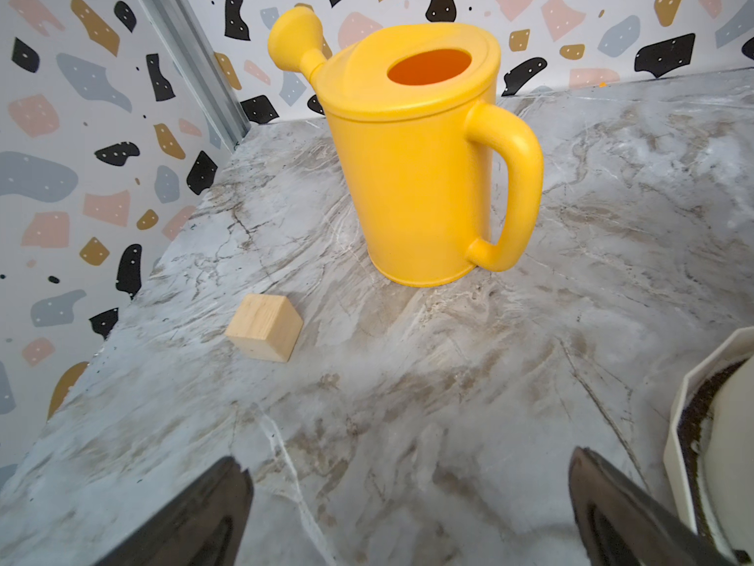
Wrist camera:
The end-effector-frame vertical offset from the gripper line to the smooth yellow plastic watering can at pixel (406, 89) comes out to 9.4 centimeters up.
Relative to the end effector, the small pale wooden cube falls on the left.
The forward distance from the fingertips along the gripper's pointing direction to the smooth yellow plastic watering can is 10.9 centimeters.
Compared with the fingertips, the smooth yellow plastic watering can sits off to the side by 0.1 centimeters to the left.
